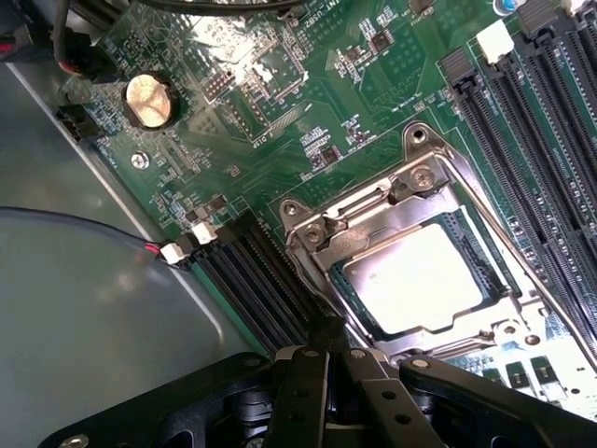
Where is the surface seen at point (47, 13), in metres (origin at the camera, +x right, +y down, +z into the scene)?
(-0.110, -0.095, 0.160)

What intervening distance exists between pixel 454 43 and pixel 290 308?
12.2 centimetres

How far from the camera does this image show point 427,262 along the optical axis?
13.6 cm

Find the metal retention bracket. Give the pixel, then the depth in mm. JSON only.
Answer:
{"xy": [411, 201], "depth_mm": 129}

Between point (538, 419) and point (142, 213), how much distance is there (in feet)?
0.53

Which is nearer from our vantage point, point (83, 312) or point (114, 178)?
point (83, 312)

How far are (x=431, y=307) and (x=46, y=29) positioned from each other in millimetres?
166

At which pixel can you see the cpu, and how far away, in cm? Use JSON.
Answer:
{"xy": [423, 278], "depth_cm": 14.0}

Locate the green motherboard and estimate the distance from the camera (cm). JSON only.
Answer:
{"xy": [280, 121], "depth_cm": 13.8}

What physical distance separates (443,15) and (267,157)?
76 mm

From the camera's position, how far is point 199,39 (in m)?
0.13

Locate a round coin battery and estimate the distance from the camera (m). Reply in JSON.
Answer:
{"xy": [149, 101], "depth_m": 0.143}

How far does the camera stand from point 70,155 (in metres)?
0.16

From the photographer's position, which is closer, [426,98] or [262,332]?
[426,98]

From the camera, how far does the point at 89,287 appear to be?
13.7 centimetres

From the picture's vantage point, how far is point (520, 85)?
0.11m

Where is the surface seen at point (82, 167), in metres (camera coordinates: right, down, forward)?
(-0.093, -0.026, 0.158)

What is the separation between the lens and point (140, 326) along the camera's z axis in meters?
0.15

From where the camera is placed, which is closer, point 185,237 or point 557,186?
point 557,186

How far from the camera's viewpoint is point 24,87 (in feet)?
0.49

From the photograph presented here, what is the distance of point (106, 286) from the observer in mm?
143
